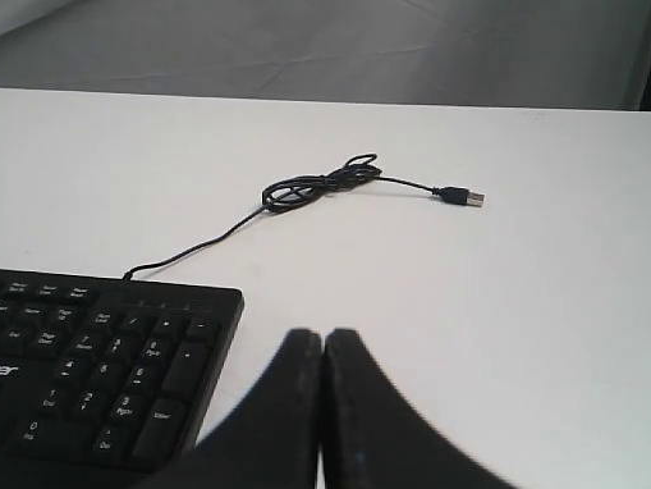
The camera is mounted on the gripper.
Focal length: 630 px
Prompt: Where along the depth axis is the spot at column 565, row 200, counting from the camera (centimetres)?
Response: 47.7 centimetres

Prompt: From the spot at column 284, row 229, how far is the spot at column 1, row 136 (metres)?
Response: 0.309 metres

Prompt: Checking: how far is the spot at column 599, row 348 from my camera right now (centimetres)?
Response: 34.8 centimetres

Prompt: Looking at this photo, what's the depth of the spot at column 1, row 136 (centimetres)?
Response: 57.3 centimetres

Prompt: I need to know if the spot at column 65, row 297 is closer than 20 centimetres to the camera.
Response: no

